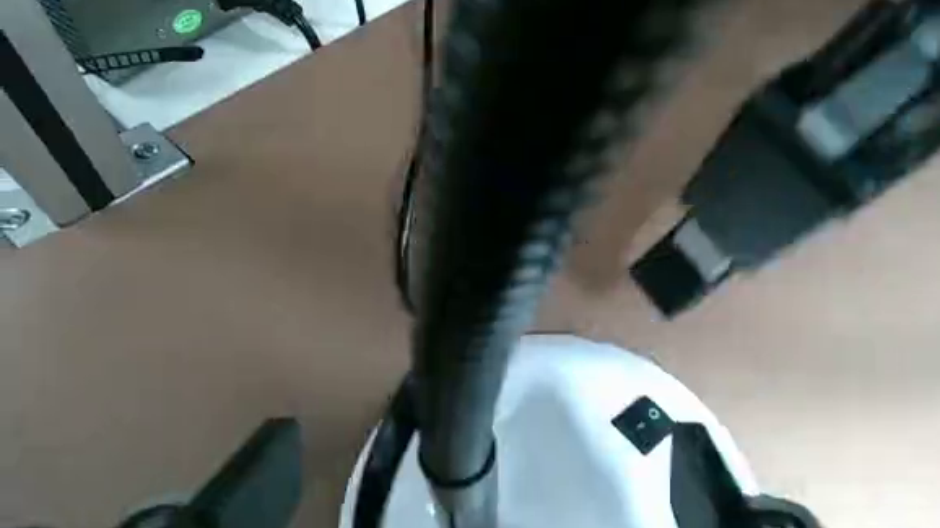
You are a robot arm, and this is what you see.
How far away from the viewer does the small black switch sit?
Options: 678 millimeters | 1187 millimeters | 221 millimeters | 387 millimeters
221 millimeters
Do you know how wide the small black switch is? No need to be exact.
17 millimeters
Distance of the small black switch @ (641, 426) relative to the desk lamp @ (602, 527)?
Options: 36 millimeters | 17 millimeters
36 millimeters
